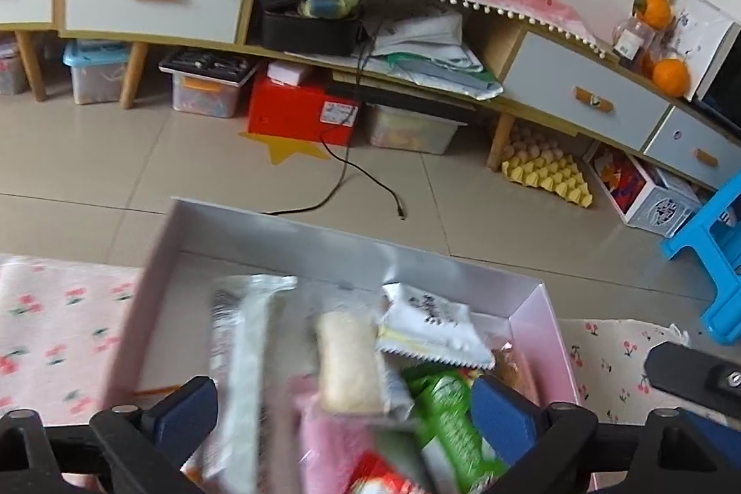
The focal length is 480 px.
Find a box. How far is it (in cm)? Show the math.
Pixel: (303, 113)
Endpoints: (251, 98), (357, 113)
Span in pixels = √((357 − 251)² + (113 − 98)²) = 107 px
Physical span ≈ 22.2 cm
Depth = focal length × physical span / span in pixels = 480 × 22.2 / 107 = 99.6 cm
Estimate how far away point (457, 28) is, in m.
0.876
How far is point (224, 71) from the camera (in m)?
0.864
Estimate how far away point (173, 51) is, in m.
0.870
